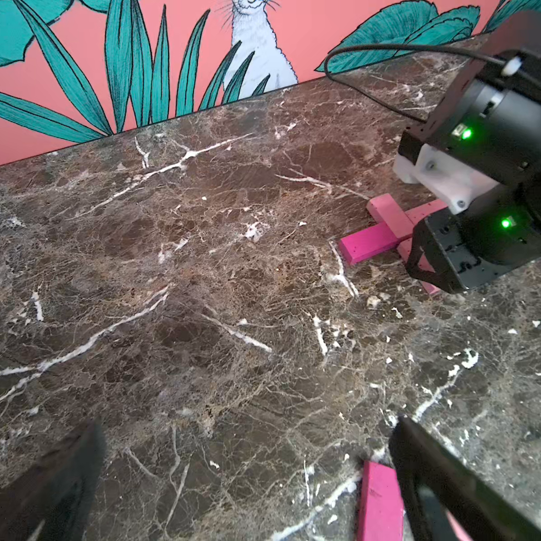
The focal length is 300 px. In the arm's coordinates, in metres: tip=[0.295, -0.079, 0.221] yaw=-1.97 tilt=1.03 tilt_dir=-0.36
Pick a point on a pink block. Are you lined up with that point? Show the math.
Pink block: at (380, 510)
Spot straight below the gripper: (258, 453)
Offset right in the image ≈ 0.095 m
Offset up in the image ≈ -0.036 m
Image right, in the arm's axes = (cos(yaw), sin(yaw)) = (cos(-1.97), sin(-1.97)) = (-0.389, -0.921)
Image up, in the arm's axes = (-sin(yaw), cos(yaw)) = (0.921, -0.389)
Move = offset right × image right + offset up × image up = 0.095 × (-0.389, -0.921) + (-0.036) × (0.921, -0.389) = (-0.070, -0.073) m
New position = tip + move = (0.295, -0.079) + (-0.070, -0.073) = (0.225, -0.152) m
Distance to move = √((-0.070)² + (-0.073)²) = 0.101 m
Lined up (within 0.02 m)? 0.101 ≥ 0.02, so no
